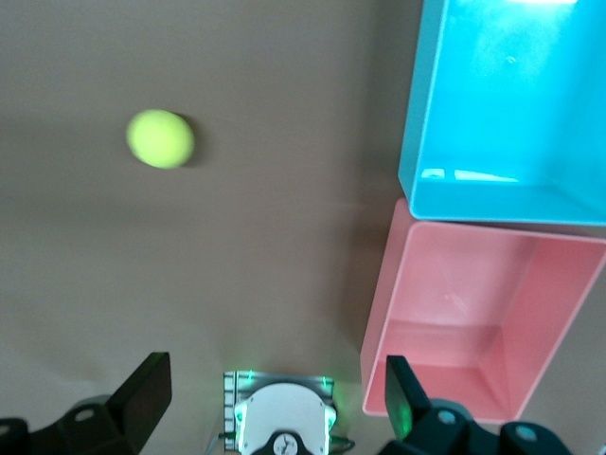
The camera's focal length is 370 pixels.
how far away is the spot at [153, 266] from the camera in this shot 52.8 centimetres
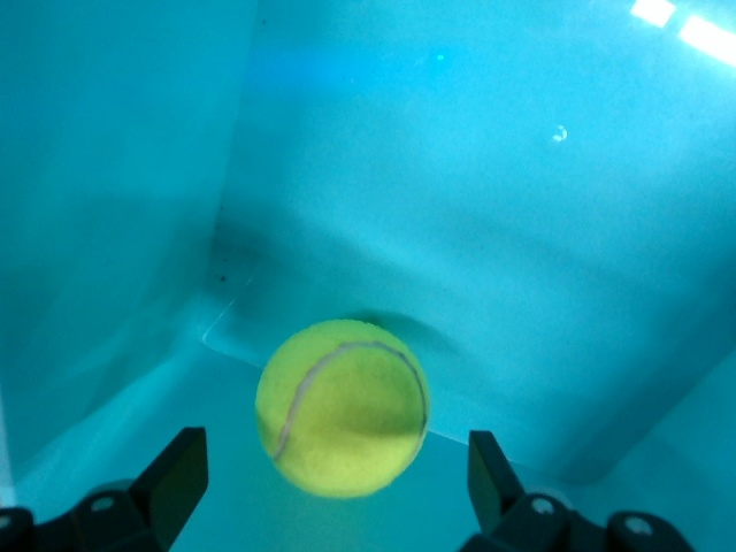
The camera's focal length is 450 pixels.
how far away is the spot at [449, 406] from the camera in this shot 24.1 centimetres
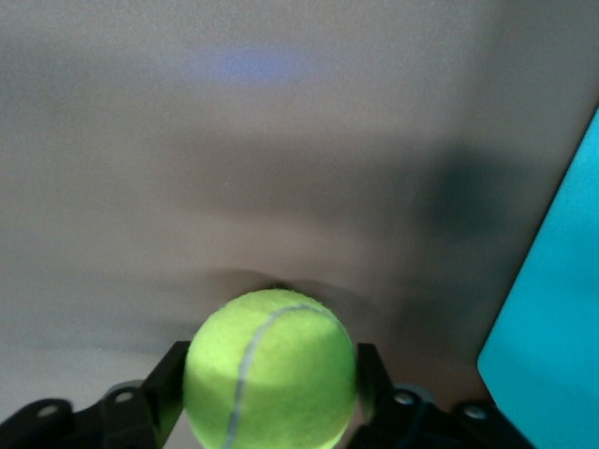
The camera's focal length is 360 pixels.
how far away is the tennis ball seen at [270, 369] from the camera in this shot 11.7 centimetres
